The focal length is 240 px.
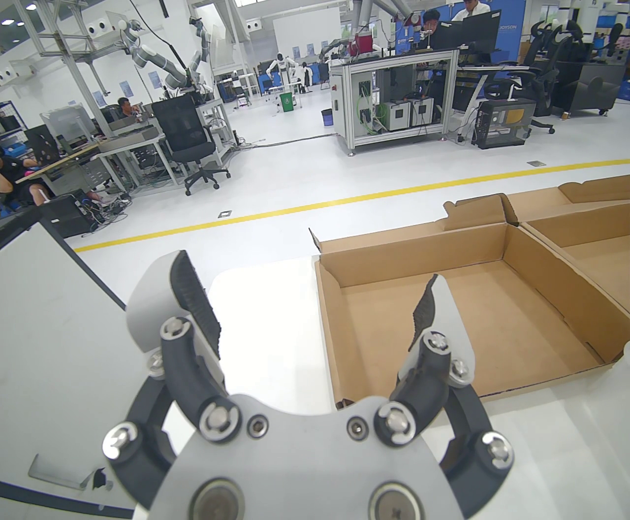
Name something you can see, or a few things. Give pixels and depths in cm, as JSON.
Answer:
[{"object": "distant blue wall panel", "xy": [508, 26], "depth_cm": 376.4}]

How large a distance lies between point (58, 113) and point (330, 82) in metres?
3.346

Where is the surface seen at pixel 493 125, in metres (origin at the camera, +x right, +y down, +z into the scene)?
(1.988, -1.461, 2.364)

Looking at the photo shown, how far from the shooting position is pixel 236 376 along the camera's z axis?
1.077 ft

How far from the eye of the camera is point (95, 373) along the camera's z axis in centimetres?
44.8

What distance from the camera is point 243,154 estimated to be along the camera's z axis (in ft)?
12.161

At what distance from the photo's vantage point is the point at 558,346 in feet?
0.865

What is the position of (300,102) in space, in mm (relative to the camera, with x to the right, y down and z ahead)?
(-147, -3916, 5632)

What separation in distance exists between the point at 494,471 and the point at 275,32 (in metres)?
7.712

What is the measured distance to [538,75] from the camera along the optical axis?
2.511 metres

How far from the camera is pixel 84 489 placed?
359mm

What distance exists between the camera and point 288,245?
176.5cm

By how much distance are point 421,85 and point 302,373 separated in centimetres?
407.3

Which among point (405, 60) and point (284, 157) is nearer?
point (405, 60)

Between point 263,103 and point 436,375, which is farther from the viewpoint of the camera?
point 263,103

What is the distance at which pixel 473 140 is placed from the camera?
2.559m

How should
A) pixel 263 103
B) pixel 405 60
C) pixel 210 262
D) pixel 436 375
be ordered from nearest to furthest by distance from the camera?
1. pixel 436 375
2. pixel 210 262
3. pixel 405 60
4. pixel 263 103

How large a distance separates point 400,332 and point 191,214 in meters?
2.599
